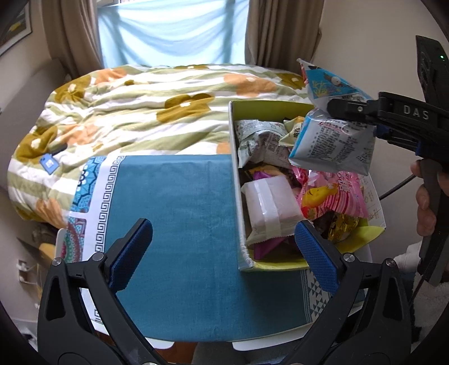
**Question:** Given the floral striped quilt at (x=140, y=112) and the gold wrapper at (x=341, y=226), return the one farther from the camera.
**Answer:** The floral striped quilt, I'd say.

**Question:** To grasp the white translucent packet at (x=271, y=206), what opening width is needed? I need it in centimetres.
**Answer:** 7cm, roughly.

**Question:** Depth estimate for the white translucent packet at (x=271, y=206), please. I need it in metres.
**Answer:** About 0.21m from the camera.

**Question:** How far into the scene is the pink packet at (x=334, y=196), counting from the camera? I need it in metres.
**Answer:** Roughly 0.19m.

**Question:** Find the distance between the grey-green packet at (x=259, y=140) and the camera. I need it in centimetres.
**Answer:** Its depth is about 30cm.

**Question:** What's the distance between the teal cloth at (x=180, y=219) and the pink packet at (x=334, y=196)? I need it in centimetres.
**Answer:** About 28cm, straight-line.

